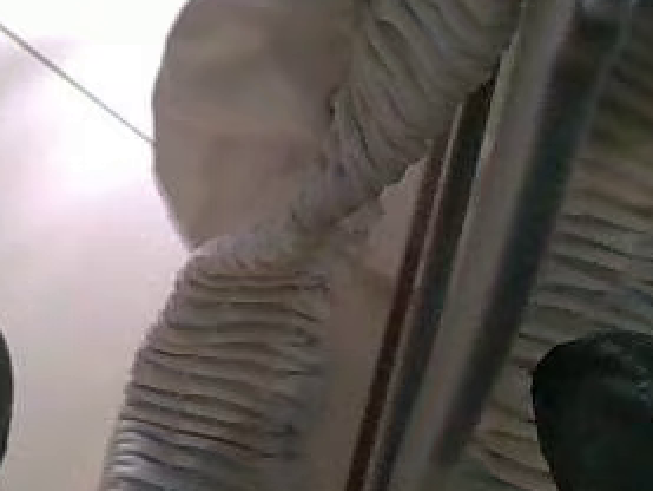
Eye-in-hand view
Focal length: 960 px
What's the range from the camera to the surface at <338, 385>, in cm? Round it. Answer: 14 centimeters
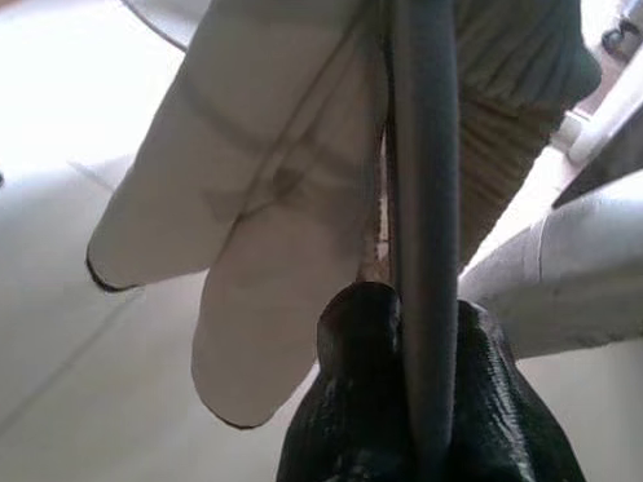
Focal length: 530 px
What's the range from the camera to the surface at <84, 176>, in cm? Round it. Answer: 98 centimeters
